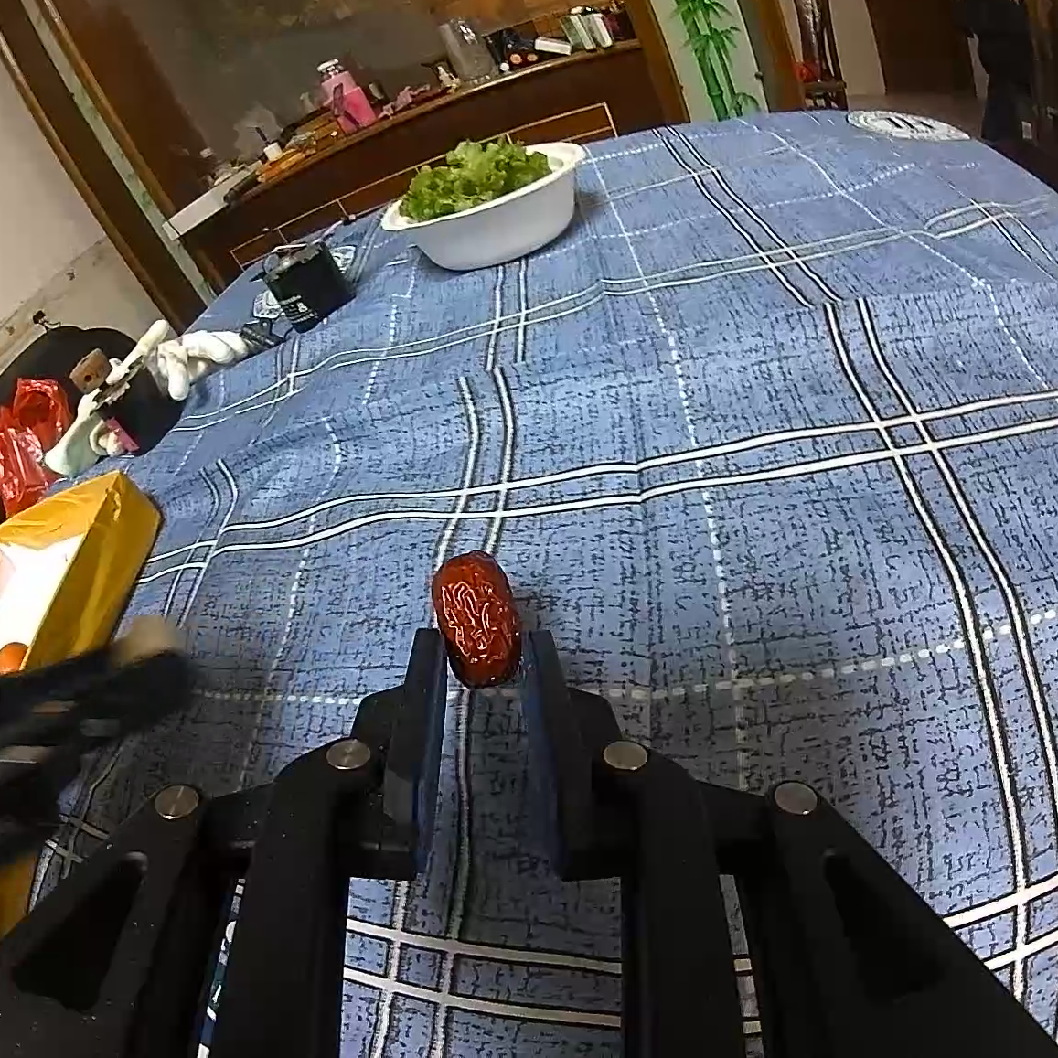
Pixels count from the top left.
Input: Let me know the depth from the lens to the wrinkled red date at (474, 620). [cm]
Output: 11.8cm.
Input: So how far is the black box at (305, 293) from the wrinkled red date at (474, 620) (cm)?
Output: 35.9cm.
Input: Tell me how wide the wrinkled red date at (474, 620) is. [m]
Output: 0.017m.
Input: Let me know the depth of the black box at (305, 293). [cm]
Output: 39.7cm.
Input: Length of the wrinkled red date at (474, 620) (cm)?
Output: 3.0cm.
